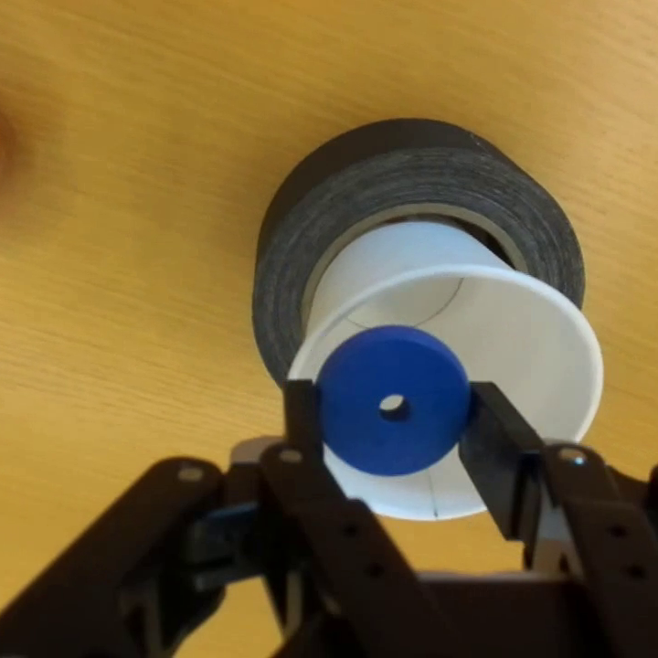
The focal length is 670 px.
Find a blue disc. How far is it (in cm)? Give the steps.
Location: (391, 380)
Edges: (393, 326), (393, 475)
Span in the image = 475 - 326 = 149 px
Real span ~ 3.8 cm
Distance from the camera = focal length * real span / span in the image = 670 * 3.8 / 149 = 17.1 cm
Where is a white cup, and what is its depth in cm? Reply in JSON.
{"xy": [416, 275], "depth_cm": 17.4}
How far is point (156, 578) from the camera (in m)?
0.097
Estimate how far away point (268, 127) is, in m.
0.263
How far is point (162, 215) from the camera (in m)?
0.282
